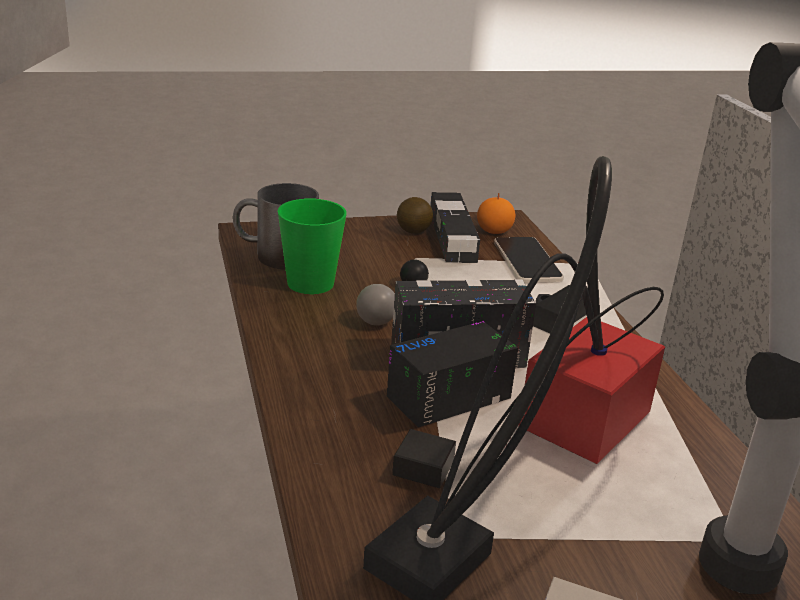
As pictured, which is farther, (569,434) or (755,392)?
(569,434)

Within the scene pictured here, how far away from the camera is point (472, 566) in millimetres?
804

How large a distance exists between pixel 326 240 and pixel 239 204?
0.580ft

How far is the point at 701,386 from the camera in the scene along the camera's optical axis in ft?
5.488

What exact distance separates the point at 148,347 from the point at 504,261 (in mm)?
1549

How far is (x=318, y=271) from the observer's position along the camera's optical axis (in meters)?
1.228

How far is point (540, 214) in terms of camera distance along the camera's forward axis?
12.201 feet

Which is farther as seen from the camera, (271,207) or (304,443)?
(271,207)

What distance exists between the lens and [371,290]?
3.804ft

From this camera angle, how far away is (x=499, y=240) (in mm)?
1424

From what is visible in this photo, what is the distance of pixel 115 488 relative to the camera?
6.895 ft

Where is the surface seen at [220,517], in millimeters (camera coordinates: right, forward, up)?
(-397, 2040, -481)

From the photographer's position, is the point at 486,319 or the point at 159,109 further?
the point at 159,109

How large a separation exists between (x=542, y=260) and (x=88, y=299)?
74.93 inches

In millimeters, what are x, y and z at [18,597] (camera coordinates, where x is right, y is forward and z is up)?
(-745, 1803, -581)

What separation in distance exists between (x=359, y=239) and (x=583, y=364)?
545 mm

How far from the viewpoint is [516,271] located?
1.332 metres
